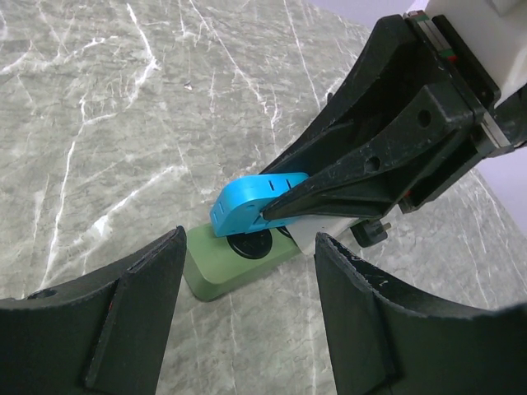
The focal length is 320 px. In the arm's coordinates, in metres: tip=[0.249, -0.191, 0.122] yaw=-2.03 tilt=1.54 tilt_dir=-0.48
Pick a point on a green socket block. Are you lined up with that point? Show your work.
Green socket block: pixel (215, 271)
Where the gripper would land if it went straight down: (176, 306)
Error right in the image ≈ 0.013 m
Error up in the image ≈ 0.016 m
Image right, in the arm's axes = (cos(yaw), sin(yaw)) = (cos(-2.03), sin(-2.03)) = (-0.443, -0.896)
Image up, in the arm's axes = (-sin(yaw), cos(yaw)) = (0.896, -0.443)
Move = error right × image right + error up × image up = 0.013 × (-0.443, -0.896) + 0.016 × (0.896, -0.443) = (0.009, -0.019) m
New position = tip + move = (0.249, -0.191) + (0.009, -0.019) = (0.258, -0.210) m
Length of the move = √(0.009² + (-0.019)²) = 0.021 m
Lined up (within 0.02 m)? 0.021 ≥ 0.02, so no
